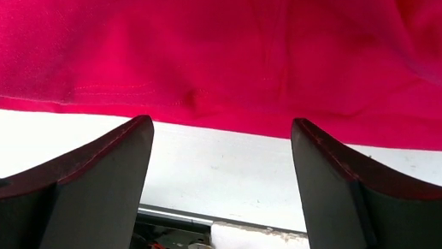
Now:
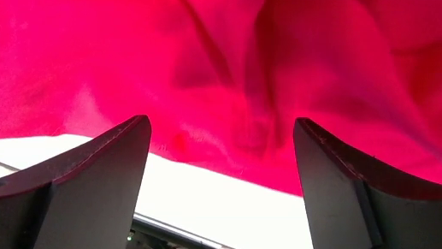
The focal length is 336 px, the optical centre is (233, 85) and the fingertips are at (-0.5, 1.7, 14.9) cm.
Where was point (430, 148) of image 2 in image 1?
[415, 67]
